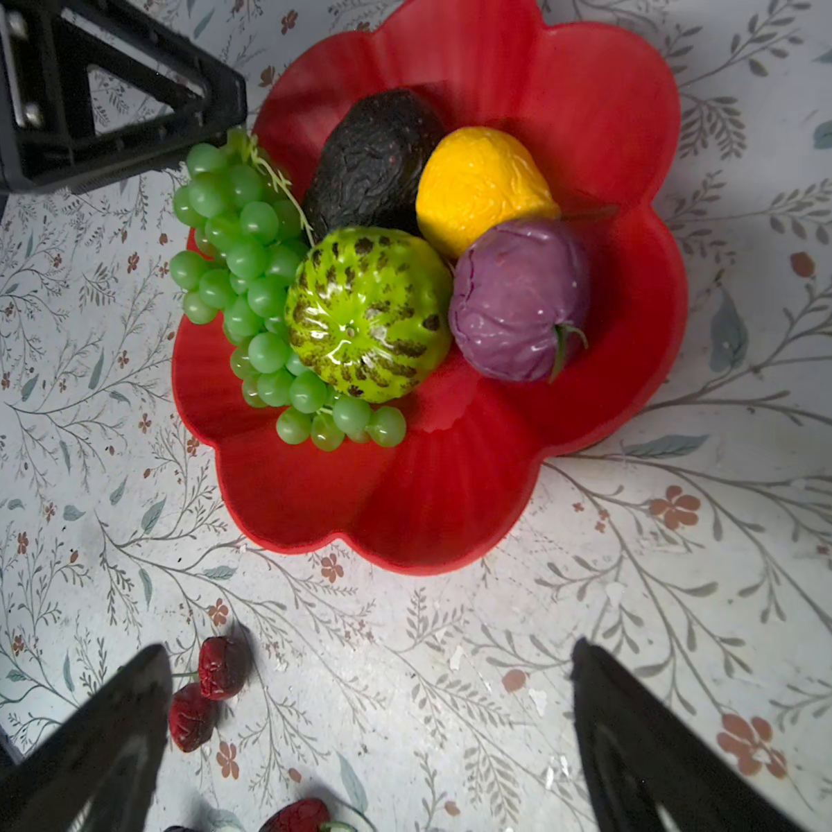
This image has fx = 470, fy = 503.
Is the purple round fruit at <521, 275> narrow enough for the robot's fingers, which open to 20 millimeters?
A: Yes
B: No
B: No
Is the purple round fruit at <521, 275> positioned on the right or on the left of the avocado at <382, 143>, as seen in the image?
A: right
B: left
A: right
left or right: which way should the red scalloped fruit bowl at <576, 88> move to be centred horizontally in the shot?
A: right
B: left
B: left
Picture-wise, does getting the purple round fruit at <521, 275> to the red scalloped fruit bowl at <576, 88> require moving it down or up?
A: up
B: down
A: up
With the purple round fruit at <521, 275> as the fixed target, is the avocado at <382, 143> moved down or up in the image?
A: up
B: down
B: down
